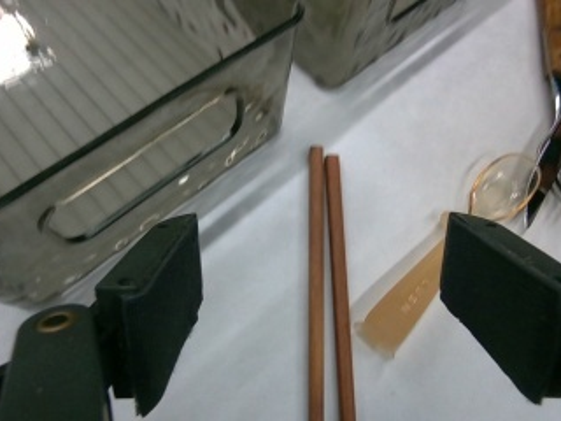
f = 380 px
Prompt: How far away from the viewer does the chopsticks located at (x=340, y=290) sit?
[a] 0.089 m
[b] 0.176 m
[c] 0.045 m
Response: b

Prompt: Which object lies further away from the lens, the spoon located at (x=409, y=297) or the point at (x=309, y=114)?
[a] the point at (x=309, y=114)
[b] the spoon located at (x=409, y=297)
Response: a

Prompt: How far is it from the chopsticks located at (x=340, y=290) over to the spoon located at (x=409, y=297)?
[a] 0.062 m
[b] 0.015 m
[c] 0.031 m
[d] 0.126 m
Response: c

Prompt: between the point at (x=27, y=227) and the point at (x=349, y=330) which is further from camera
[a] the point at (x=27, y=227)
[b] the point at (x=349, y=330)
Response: b

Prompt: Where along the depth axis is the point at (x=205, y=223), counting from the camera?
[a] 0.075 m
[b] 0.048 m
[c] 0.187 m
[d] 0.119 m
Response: c

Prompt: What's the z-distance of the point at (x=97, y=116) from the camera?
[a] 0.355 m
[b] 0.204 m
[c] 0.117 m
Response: b

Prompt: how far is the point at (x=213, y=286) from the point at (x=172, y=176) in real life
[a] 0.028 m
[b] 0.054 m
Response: b

